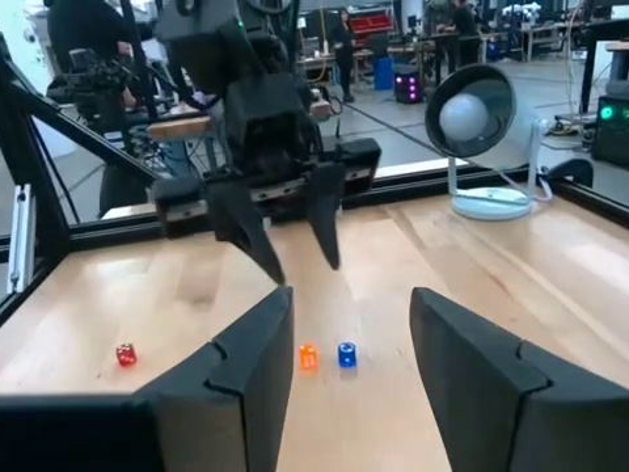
the small die near 126,354 horizontal offset from tool tip: left: 18 centimeters
hand lateral shift for the orange die near 307,349: left: 2 centimeters
